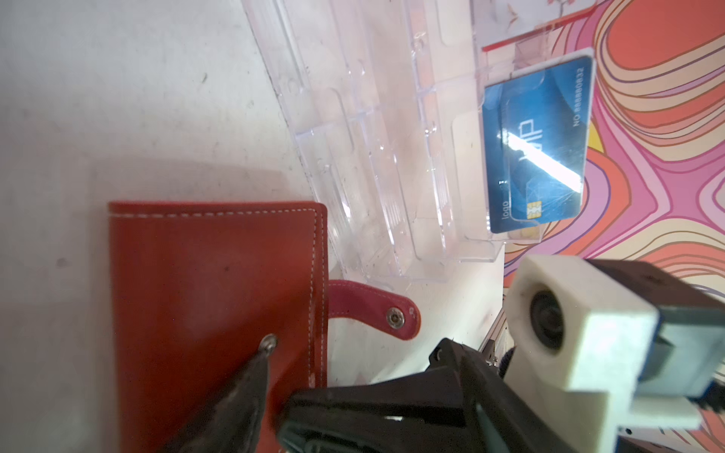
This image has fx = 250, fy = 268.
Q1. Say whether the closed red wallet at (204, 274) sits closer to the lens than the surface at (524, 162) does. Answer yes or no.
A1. Yes.

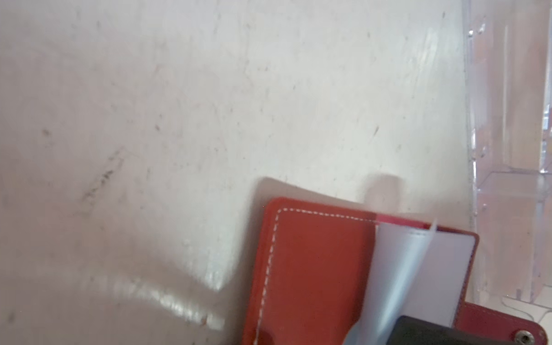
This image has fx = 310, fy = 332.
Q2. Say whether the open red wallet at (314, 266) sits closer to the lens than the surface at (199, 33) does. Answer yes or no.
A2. No.

